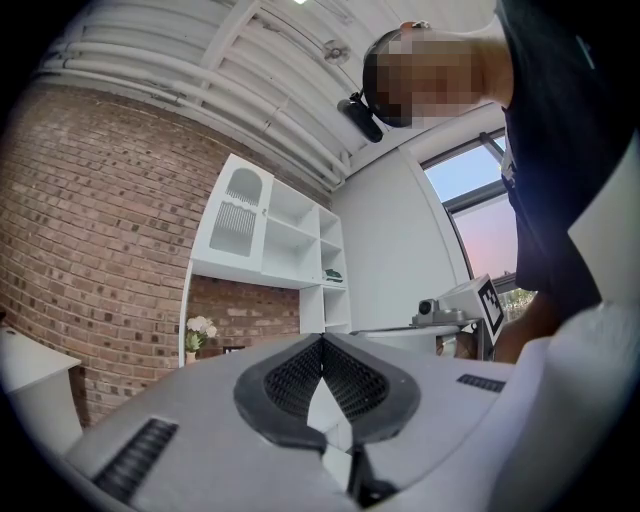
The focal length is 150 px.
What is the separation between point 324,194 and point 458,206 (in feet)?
5.595

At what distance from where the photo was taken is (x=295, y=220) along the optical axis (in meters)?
1.359

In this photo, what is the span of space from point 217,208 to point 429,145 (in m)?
2.258

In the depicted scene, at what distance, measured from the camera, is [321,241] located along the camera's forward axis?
3.872ft

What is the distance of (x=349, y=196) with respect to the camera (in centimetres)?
191.0

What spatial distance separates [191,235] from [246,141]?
1185 mm

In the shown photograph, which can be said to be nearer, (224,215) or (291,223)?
(224,215)

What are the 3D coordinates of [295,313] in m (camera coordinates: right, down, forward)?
(-0.217, 0.466, 1.176)

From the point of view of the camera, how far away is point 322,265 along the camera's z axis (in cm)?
142.3

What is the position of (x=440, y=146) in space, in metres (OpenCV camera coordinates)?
(1.479, -1.380, 1.339)

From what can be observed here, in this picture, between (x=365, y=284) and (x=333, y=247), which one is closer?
(x=333, y=247)

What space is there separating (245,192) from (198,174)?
1.817ft

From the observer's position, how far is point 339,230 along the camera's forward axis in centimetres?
143.7

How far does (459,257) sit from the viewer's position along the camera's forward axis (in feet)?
3.117

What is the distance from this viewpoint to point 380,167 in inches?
66.38

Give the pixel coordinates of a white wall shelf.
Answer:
(265, 236)

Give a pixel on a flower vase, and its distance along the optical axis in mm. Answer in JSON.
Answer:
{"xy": [198, 330], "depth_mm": 547}

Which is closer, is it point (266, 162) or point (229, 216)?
point (229, 216)

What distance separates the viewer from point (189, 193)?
802mm
